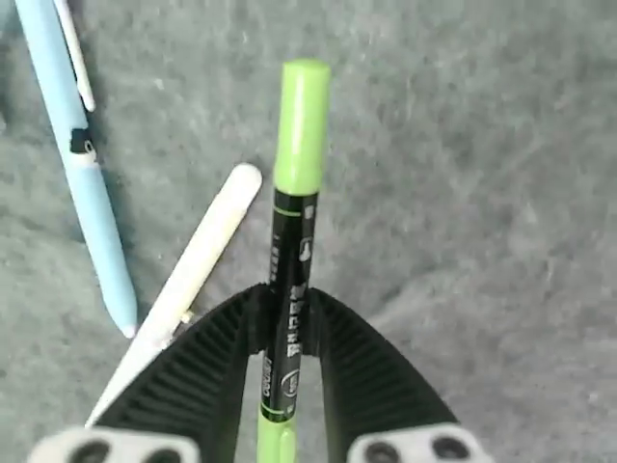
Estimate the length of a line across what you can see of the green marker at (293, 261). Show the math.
Real size ≈ 1.0 cm
Edge pixels: (271, 260), (309, 263)
Size in the image = sqrt((309 - 271)^2 + (263 - 260)^2) = 38 px
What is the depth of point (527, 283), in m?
0.173
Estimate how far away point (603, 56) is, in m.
0.148
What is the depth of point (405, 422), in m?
0.082
